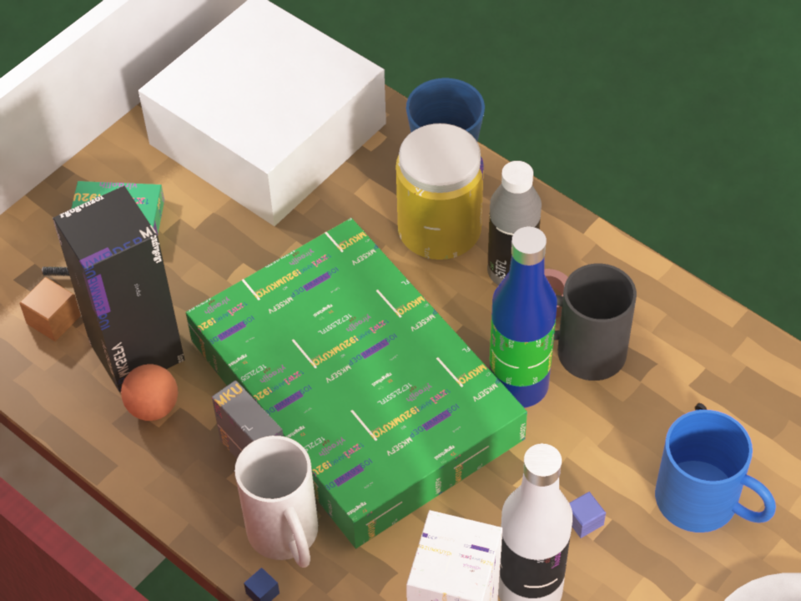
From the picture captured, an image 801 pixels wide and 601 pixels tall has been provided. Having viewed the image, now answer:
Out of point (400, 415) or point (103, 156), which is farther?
point (103, 156)

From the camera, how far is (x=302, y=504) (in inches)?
59.13

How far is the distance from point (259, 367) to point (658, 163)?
1.567 meters

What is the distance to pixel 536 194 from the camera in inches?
65.18

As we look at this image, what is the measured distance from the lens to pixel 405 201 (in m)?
1.708

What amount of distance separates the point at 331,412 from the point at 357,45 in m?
1.732

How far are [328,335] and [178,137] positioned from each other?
31.0cm

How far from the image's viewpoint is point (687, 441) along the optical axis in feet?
5.193

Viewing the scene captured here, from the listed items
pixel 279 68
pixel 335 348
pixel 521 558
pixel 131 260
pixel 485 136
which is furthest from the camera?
pixel 485 136

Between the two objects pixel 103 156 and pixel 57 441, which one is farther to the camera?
pixel 103 156

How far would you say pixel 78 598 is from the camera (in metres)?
1.196

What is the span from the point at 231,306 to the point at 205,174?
0.694 ft

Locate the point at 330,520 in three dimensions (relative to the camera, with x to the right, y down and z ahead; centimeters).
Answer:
(-6.6, 20.7, 158.8)

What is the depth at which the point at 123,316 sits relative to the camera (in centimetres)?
158.9

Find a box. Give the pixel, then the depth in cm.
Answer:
(120, 284), 155.1 cm

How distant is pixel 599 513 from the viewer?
155.7 centimetres

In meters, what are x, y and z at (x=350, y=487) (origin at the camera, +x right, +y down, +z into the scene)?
(-0.046, 0.171, 1.548)

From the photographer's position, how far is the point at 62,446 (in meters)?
1.640

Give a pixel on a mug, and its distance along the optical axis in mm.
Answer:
(282, 517), 1499 mm
